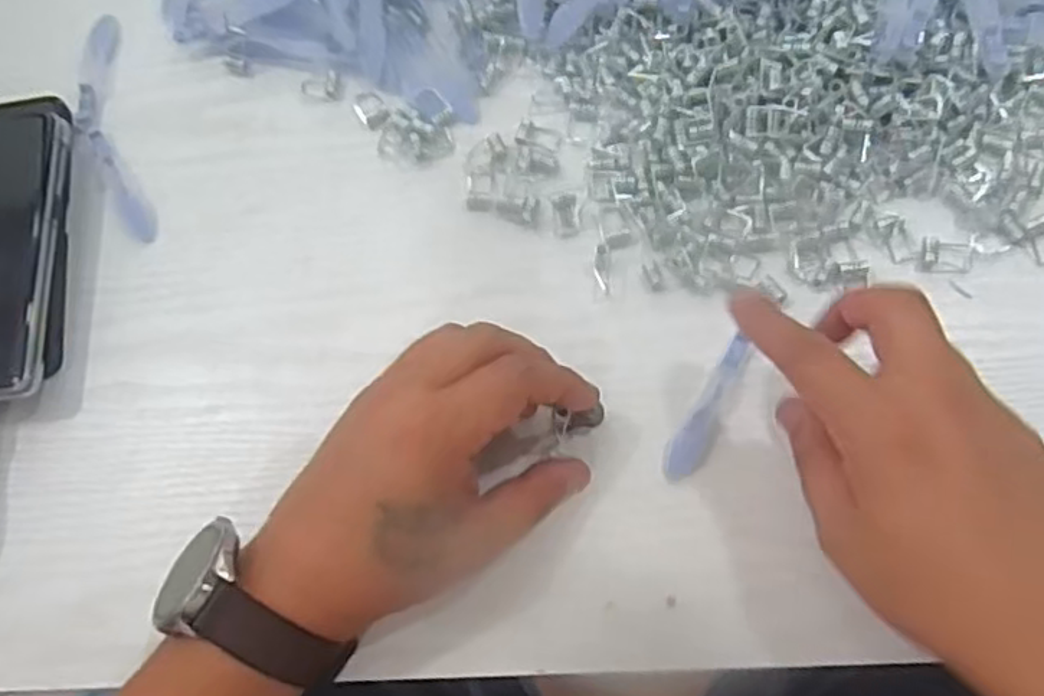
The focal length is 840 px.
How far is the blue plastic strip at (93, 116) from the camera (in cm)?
47.1
